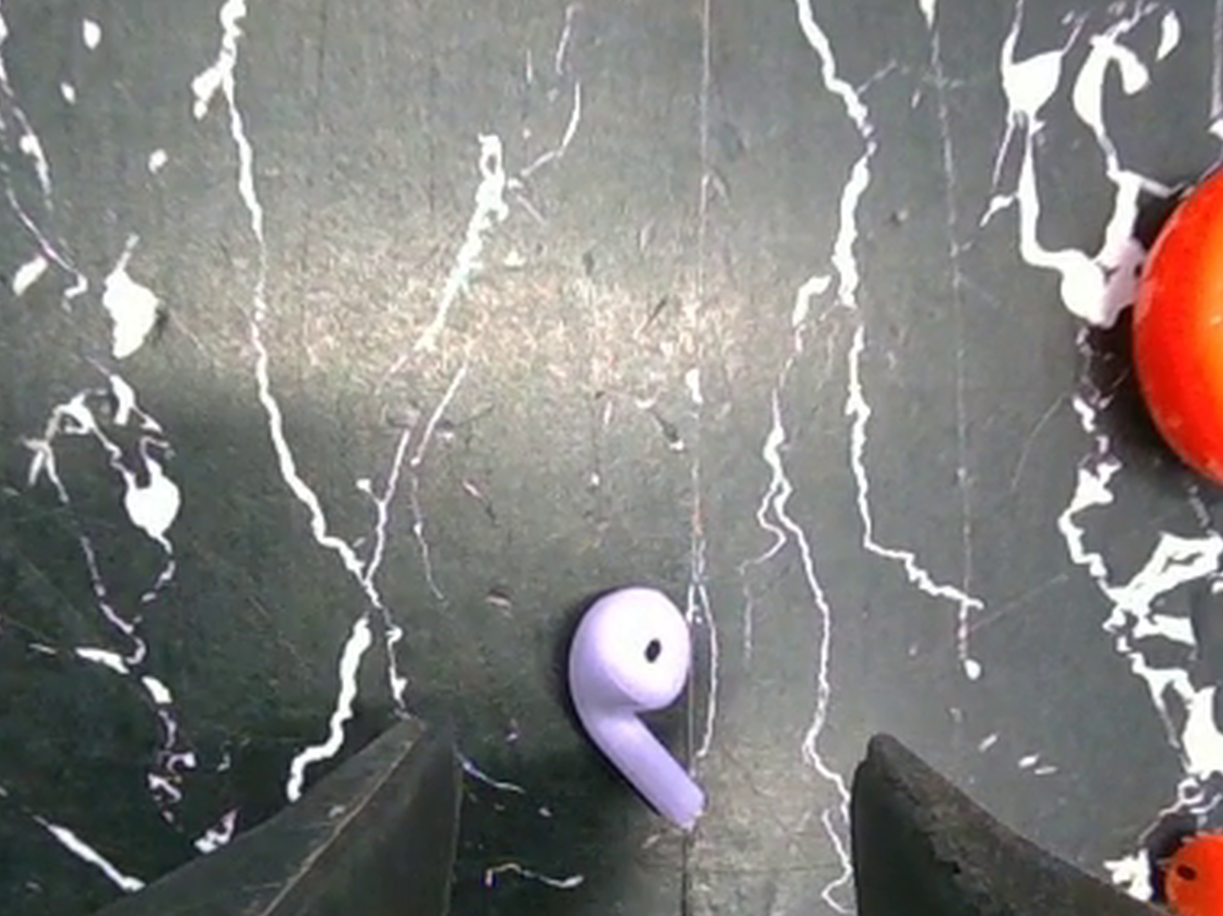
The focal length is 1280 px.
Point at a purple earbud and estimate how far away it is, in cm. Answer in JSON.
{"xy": [632, 652], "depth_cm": 15.9}
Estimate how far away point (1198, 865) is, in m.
0.194
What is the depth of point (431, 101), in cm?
15.4
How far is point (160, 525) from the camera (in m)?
0.150
